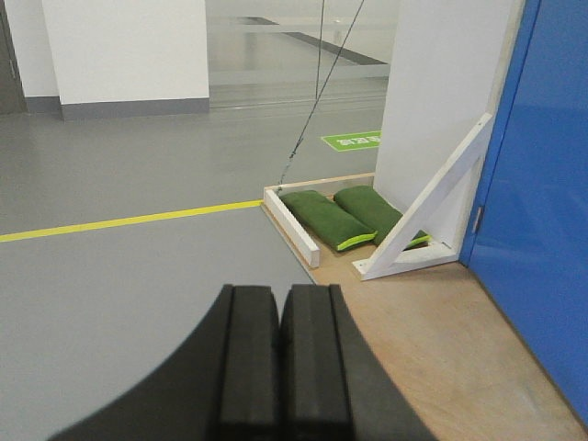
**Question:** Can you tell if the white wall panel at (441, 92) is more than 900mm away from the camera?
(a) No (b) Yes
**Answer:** b

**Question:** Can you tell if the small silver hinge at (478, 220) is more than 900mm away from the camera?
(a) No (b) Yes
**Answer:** b

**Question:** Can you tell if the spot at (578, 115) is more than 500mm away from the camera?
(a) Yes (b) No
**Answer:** a

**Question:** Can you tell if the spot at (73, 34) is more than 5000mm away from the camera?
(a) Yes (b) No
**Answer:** b

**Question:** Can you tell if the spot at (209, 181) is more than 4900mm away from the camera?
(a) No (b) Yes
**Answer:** a

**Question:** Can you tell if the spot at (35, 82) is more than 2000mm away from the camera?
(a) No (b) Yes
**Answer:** b

